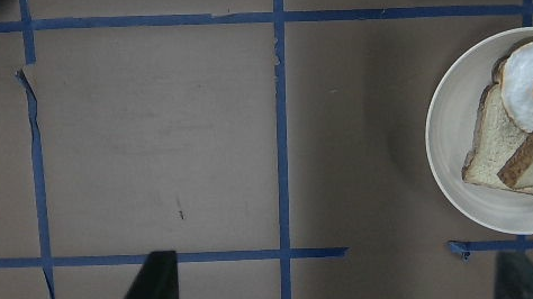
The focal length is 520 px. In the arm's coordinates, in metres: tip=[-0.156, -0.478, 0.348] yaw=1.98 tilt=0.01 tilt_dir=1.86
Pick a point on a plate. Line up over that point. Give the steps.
Plate: at (512, 213)
Going straight down, the gripper lands at: (300, 96)
Gap right in the image: about 0.209 m
Gap up in the image: about -0.118 m
Image right, in the arm's axes = (cos(yaw), sin(yaw)) = (cos(1.98), sin(1.98)) = (-0.398, 0.917)
Image up, in the arm's axes = (-sin(yaw), cos(yaw)) = (-0.917, -0.398)
Move = gap right * image right + gap up * image up = 0.209 * (-0.398, 0.917) + (-0.118) * (-0.917, -0.398) = (0.025, 0.239) m
Target = tip + move = (-0.156, -0.478) + (0.025, 0.239) = (-0.131, -0.239) m
Distance to move = sqrt(0.025^2 + 0.239^2) = 0.240 m
Lined up to begin with (within 0.02 m)? 0.240 >= 0.02, so no
